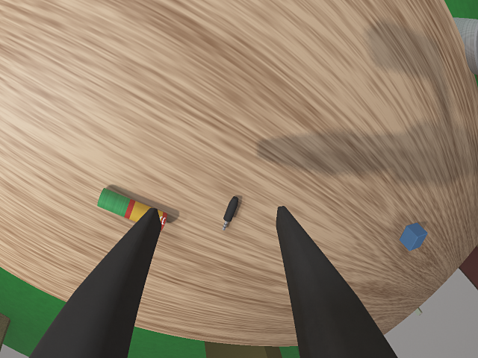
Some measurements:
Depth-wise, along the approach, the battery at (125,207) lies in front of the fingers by 6.1 cm.
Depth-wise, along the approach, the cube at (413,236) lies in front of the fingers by 11.1 cm.
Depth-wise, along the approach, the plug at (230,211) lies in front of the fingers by 8.3 cm.
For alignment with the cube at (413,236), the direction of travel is right.
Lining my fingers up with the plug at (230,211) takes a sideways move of 0.5 cm right.
